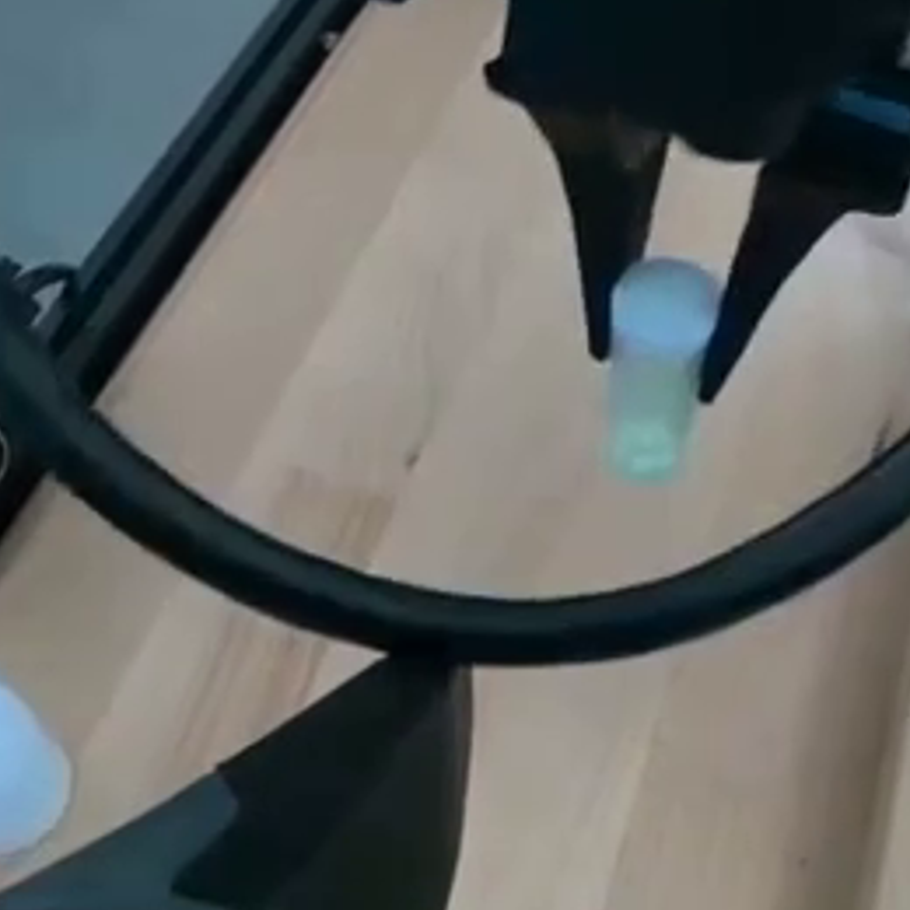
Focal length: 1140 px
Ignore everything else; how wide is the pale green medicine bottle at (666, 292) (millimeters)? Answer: 22 millimeters or so.
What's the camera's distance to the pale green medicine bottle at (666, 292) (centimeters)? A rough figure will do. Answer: 26 centimeters from the camera.
